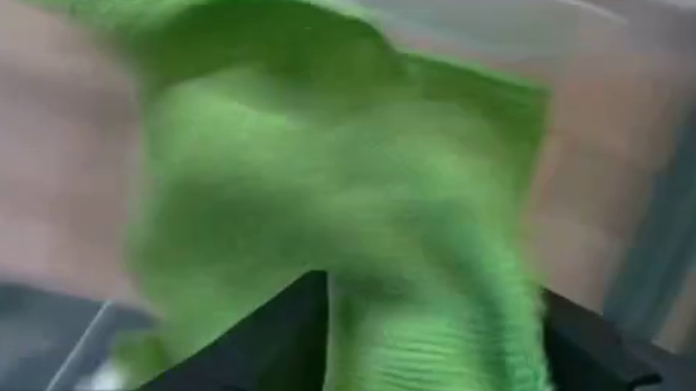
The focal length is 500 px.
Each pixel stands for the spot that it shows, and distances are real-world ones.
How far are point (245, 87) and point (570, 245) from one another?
0.576 ft

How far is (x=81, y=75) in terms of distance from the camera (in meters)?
0.206

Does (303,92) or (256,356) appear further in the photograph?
(303,92)

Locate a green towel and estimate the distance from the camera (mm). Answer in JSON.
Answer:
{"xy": [328, 192], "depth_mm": 114}

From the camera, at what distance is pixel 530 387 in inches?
3.27

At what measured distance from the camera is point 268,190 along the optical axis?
11.9cm

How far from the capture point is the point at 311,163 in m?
0.118

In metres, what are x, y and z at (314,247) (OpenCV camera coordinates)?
(-0.008, 0.012, 0.114)

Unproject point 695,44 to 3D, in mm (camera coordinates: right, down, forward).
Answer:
(151, -65, 208)

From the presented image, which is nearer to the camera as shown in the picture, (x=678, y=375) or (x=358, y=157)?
(x=678, y=375)

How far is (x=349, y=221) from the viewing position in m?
0.110

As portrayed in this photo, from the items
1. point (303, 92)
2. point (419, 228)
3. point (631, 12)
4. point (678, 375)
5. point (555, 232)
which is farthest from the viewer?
point (555, 232)

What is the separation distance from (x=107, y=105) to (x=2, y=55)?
0.043 metres

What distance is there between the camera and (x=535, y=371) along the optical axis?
0.081 meters

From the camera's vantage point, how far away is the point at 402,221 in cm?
10.4

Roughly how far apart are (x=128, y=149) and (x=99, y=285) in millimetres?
67

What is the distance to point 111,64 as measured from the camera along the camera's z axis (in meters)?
0.205

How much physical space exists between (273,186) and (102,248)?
146 millimetres
